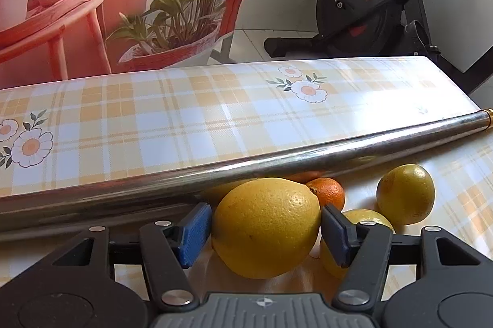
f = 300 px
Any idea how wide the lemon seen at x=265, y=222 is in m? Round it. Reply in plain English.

Width-wise, the lemon seen at x=265, y=222 comes in at 0.05 m.

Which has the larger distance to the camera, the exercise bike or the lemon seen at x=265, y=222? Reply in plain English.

Between the exercise bike and the lemon seen at x=265, y=222, the object deeper in the scene is the exercise bike.

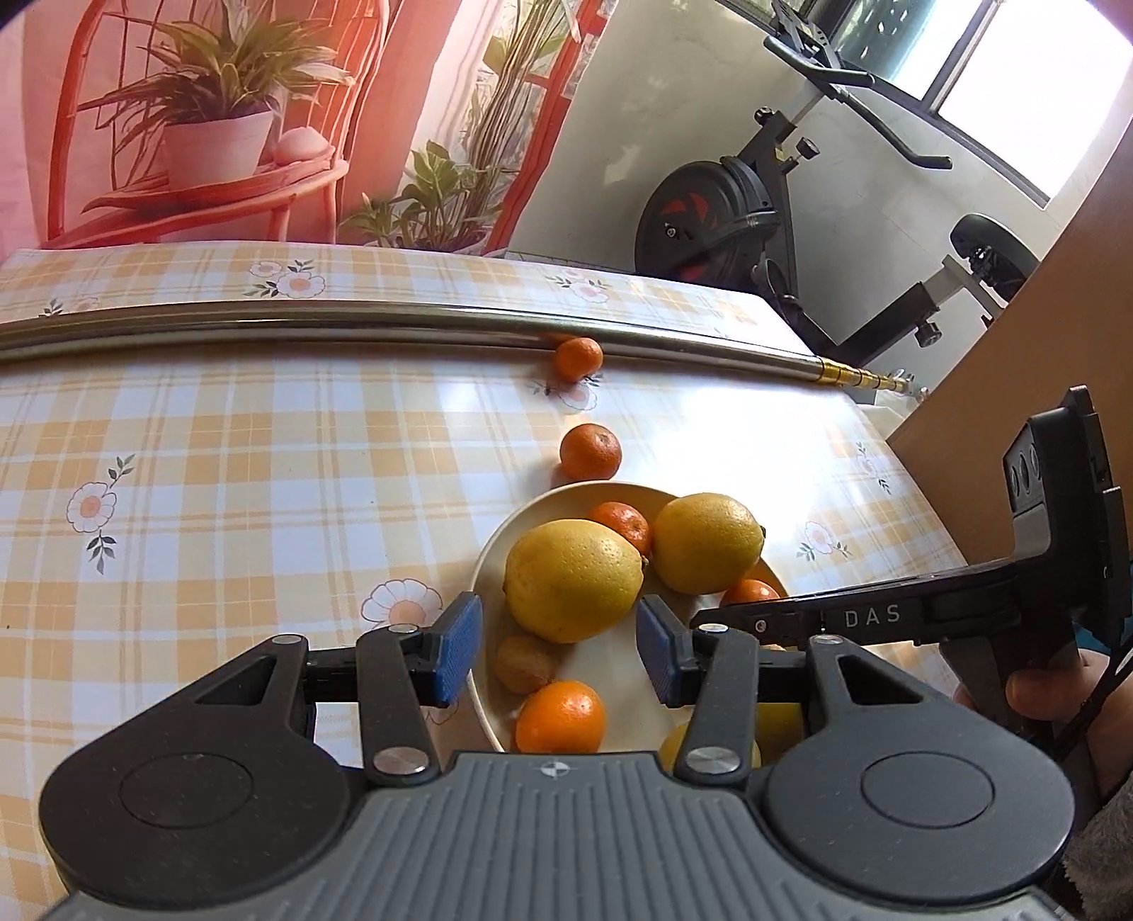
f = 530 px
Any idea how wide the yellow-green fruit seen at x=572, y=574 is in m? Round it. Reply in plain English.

Width-wise, the yellow-green fruit seen at x=572, y=574 comes in at 0.06 m.

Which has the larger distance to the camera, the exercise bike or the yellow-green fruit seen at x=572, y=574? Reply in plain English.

Between the exercise bike and the yellow-green fruit seen at x=572, y=574, the object deeper in the scene is the exercise bike.

